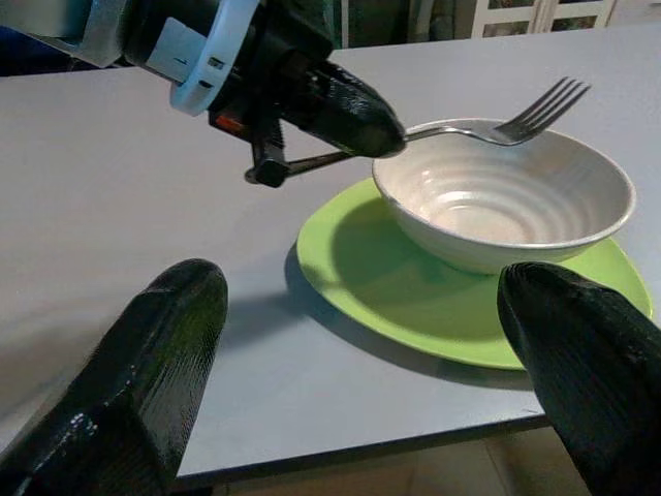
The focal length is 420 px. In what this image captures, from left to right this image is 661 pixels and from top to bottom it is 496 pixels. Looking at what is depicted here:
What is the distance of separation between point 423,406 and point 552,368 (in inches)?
5.23

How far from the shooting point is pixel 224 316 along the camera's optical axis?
0.102 meters

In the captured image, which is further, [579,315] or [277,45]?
[277,45]

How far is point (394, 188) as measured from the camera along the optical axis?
0.903 feet

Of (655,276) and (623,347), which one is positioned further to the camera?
(655,276)

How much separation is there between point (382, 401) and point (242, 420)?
6.9 centimetres

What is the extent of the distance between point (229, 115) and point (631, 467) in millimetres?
165

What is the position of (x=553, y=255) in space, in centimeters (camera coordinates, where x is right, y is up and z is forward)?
(11.0, -0.6, 20.6)

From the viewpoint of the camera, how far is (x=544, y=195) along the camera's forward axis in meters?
0.284

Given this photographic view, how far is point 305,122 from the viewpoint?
0.176 metres

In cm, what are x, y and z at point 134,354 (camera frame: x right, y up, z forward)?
(-2.9, -1.6, 6.1)

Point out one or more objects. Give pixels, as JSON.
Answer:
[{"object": "tines", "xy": [537, 107]}]

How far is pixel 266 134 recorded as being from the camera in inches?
6.71

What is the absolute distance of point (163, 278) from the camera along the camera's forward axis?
8.2 centimetres

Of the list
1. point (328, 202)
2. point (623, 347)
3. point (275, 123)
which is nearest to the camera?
point (623, 347)

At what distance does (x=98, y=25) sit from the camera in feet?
0.446

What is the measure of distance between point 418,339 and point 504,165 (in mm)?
151

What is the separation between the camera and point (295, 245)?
0.294 meters
